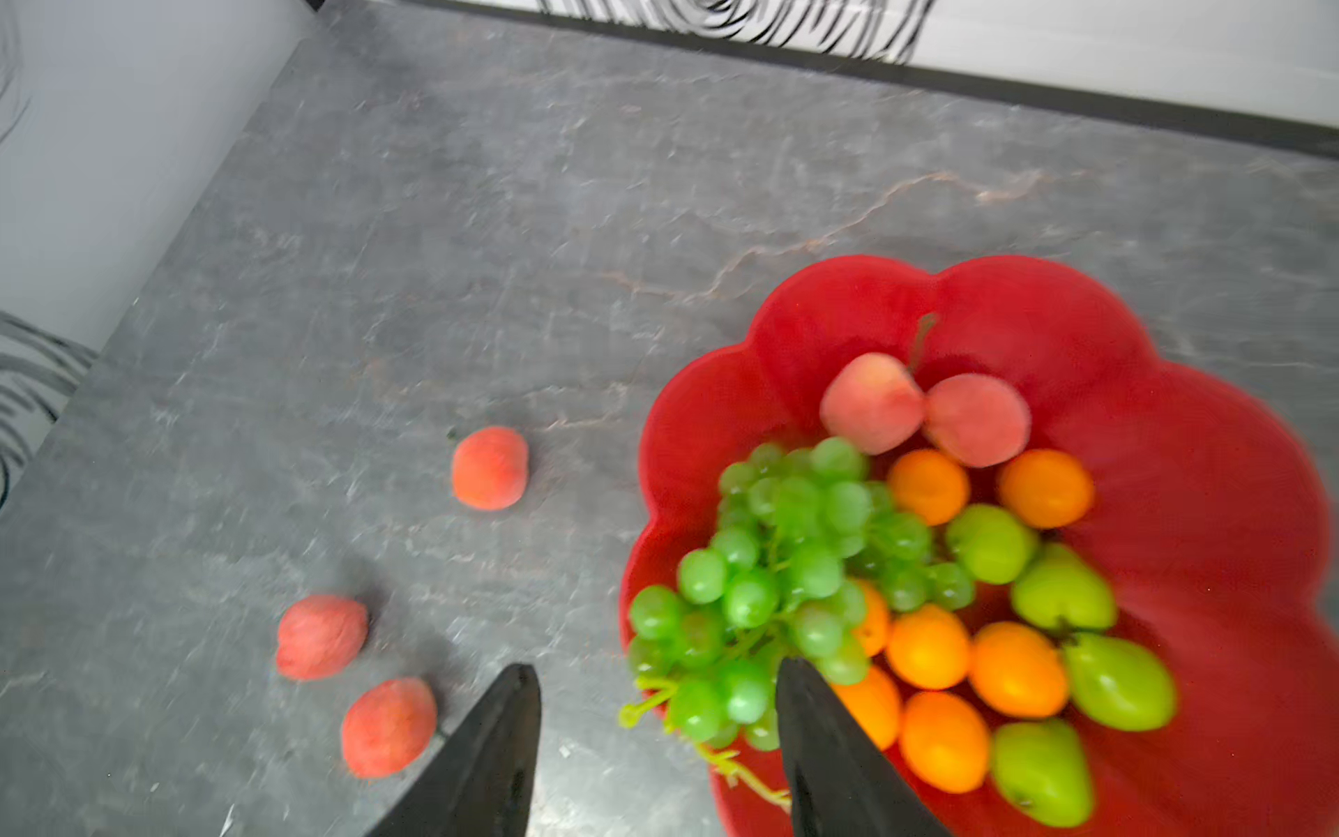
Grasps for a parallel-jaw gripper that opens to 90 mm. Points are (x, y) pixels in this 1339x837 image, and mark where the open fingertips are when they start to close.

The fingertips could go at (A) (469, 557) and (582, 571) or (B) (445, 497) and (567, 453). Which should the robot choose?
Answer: B

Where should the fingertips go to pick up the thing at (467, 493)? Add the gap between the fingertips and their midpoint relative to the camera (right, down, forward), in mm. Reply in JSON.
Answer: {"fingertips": [[450, 476], [565, 467]], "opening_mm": 74, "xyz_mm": [-87, 31, 276]}

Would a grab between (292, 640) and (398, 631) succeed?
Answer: Yes

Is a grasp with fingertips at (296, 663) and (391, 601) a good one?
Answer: Yes

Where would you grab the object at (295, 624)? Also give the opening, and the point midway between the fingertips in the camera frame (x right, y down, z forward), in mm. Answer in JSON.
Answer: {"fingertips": [[324, 585], [366, 675]], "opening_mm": 59, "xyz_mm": [-181, 116, 274]}

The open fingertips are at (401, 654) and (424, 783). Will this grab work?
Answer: Yes

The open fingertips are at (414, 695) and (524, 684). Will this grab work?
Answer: No

